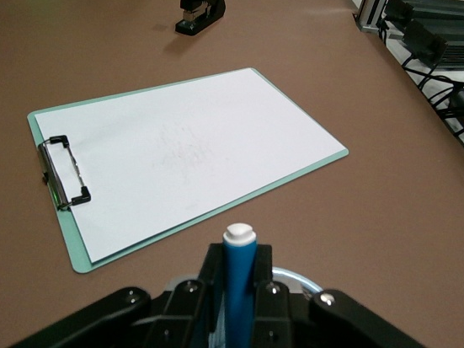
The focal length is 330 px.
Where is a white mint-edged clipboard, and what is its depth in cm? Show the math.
Pixel: (172, 154)
Edge pixels: (64, 190), (308, 115)
Span in the image = √((308 − 64)² + (190 − 115)²) = 255 px
True span ≈ 29.7 cm
Depth = focal length × true span ÷ span in the image = 330 × 29.7 ÷ 255 = 38.4 cm
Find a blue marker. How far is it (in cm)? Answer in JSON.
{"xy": [239, 238], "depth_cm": 14.6}
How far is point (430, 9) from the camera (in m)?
0.77
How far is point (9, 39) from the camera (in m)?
0.48
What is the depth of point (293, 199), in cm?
33.4
